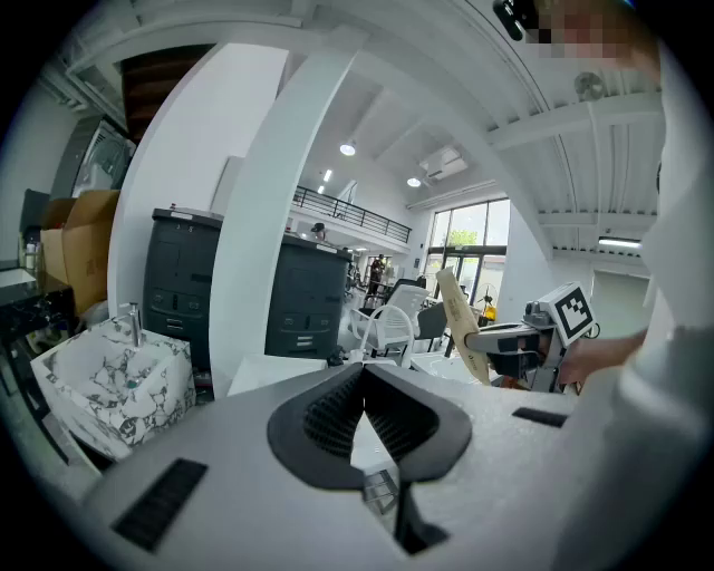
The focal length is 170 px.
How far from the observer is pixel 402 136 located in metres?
3.91

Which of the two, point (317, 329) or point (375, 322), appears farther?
point (375, 322)

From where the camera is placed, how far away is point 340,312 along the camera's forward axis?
3.775 ft

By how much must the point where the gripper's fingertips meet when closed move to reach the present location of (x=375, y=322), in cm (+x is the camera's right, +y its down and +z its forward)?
(11.9, 24.6, 115.1)

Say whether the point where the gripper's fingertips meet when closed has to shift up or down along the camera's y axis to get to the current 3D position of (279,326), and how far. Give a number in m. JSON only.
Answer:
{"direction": "down", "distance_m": 0.188}

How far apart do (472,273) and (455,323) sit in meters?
6.00

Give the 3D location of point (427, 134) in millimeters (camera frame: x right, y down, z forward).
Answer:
(1940, -4211, 3613)

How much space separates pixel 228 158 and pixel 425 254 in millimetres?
6855

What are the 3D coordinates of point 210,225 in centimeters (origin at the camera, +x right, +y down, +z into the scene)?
(-76.7, -30.0, 67.9)

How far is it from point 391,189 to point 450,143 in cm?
298.7

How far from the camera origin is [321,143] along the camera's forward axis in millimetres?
4699

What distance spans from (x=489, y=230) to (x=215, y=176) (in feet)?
21.73

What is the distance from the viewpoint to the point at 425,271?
22.087 ft

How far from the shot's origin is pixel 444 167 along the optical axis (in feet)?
15.07

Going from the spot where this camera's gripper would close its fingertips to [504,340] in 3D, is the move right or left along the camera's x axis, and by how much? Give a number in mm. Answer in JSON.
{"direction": "right", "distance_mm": 191}

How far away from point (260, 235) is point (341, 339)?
1825mm

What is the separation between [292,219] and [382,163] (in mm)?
3852

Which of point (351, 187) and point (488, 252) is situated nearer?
point (488, 252)

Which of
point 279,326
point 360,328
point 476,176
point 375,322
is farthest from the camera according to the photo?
point 476,176

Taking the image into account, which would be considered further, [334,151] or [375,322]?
[334,151]

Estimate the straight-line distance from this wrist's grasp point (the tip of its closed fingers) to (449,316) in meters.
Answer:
0.20

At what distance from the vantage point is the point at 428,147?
4123 mm

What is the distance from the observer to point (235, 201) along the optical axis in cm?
48.2

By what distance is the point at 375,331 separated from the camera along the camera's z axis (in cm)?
127.2

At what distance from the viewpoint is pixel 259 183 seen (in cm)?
50.2

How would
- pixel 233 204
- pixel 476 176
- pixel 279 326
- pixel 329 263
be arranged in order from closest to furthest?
pixel 233 204, pixel 279 326, pixel 329 263, pixel 476 176

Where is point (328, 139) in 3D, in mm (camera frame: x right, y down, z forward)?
(-1032, -4920, 4676)
